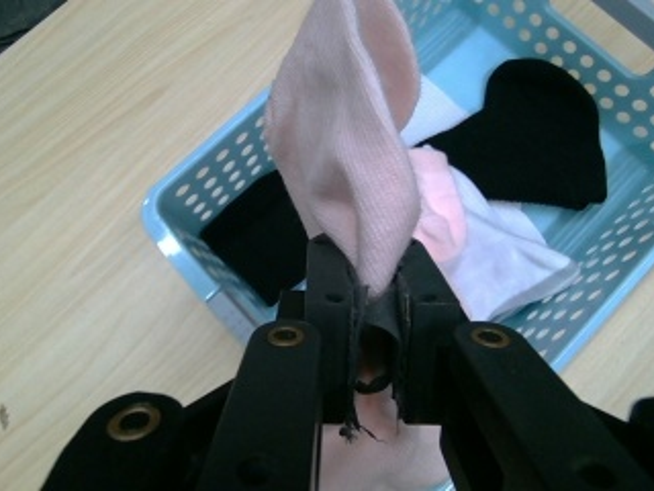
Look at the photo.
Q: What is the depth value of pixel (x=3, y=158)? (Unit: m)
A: 0.326
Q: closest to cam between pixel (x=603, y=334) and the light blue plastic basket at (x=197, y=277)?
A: light blue plastic basket at (x=197, y=277)
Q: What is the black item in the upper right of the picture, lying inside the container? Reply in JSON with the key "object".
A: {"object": "sock"}
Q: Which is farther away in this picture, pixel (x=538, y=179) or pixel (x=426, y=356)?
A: pixel (x=538, y=179)
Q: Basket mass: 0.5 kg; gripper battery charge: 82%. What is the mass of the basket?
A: The basket's mass is 0.5 kg.
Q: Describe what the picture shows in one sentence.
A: A black gripper holds a pale pink sock over a light blue perforated basket containing black, white and pink socks on a light wood-grain surface.
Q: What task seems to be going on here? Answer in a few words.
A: Handling socks with a gripper
